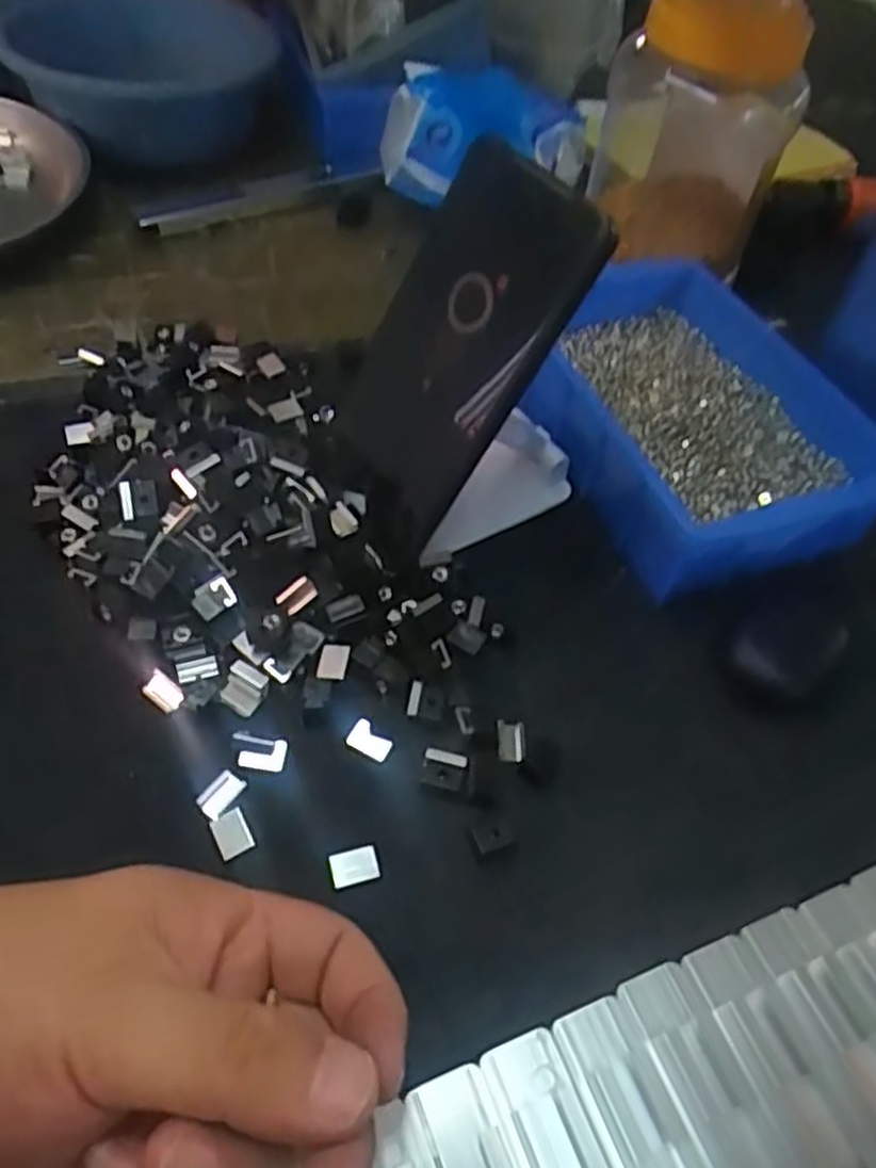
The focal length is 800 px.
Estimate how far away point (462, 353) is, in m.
0.320
